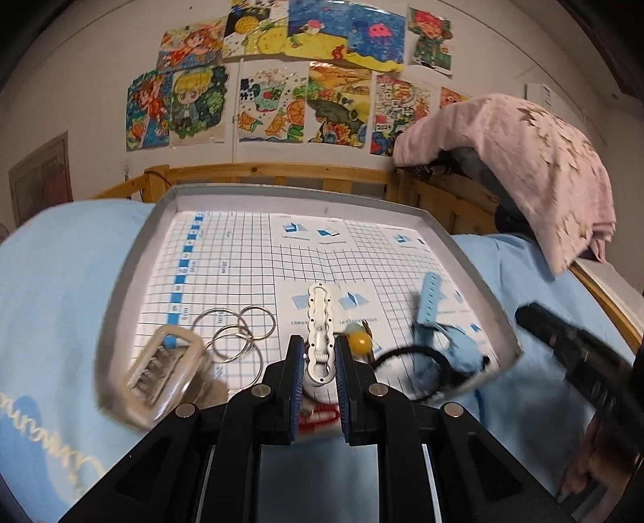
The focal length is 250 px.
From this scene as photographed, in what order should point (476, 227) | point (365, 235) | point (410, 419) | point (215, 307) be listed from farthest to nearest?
point (476, 227), point (365, 235), point (215, 307), point (410, 419)

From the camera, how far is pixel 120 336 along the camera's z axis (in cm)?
13.0

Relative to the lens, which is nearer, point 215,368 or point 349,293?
point 215,368

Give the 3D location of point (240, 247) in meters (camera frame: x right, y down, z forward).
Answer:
(-0.076, -0.033, 0.232)

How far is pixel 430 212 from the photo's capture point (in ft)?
2.73

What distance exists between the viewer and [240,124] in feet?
2.66

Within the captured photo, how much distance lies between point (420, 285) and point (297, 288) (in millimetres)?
137

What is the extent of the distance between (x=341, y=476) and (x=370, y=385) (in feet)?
0.30

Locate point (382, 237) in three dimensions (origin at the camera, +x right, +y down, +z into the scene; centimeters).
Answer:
(8.2, -5.7, 30.8)

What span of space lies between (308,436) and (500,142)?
59.7cm

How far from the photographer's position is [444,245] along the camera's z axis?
11.94 inches

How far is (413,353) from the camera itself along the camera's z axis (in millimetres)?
140

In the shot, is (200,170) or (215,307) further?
(200,170)

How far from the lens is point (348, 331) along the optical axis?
182 mm

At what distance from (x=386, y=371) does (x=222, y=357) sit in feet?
0.40

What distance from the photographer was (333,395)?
15.7 centimetres

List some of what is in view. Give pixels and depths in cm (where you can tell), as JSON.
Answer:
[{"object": "light blue strap", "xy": [429, 298], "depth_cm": 21.0}, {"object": "grey tray", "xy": [133, 262], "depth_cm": 16.5}, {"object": "black hair tie", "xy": [407, 354]}, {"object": "white hair clip", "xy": [320, 322], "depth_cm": 11.9}, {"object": "yellow bead", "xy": [359, 342], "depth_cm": 16.9}]

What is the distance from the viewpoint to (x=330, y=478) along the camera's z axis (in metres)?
0.12
